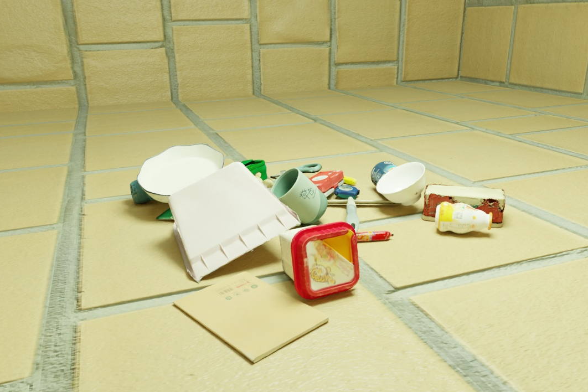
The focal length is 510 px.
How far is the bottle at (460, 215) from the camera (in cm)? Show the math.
Opposite edges: (435, 216), (492, 221)
Actual size ~ 11.7 cm
Size in the image = sqrt((492 - 435)**2 + (221 - 216)**2) = 57 px
Distance = focal length * actual size / size in the image = 510 * 11.7 / 57 = 104.7 cm
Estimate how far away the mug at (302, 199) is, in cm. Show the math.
Opposite edges: (280, 174), (321, 217)
Actual size ~ 12.6 cm
Size in the image = sqrt((321 - 280)**2 + (217 - 174)**2) = 59 px
Distance = focal length * actual size / size in the image = 510 * 12.6 / 59 = 108.9 cm
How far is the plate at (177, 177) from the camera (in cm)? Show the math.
Opposite edges: (133, 200), (214, 148)
Actual size ~ 22.5 cm
Size in the image = sqrt((214 - 133)**2 + (200 - 148)**2) = 96 px
Distance = focal length * actual size / size in the image = 510 * 22.5 / 96 = 119.5 cm
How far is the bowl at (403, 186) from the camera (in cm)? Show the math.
Opposite edges: (375, 184), (425, 184)
Actual size ~ 11.4 cm
Size in the image = 425 - 375 = 50 px
Distance = focal length * actual size / size in the image = 510 * 11.4 / 50 = 116.3 cm
